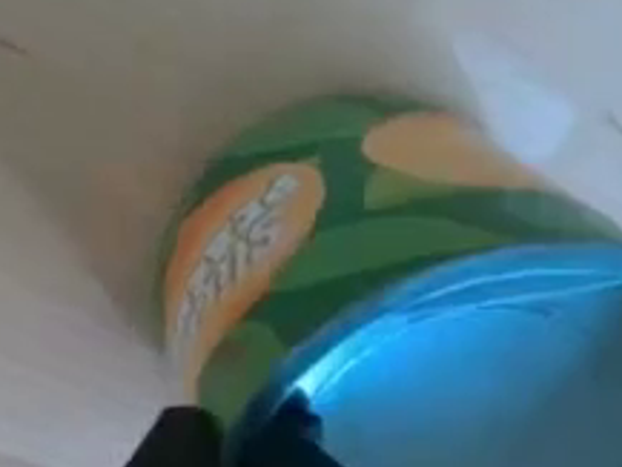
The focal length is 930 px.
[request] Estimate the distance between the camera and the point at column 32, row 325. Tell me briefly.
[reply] The depth is 13.0 cm.
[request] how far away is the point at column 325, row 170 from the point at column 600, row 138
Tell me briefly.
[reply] Around 4.9 cm.
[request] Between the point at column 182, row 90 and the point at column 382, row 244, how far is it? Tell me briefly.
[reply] Close to 3.7 cm.
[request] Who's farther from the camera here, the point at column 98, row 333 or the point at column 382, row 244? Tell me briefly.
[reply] I'd go with the point at column 98, row 333.
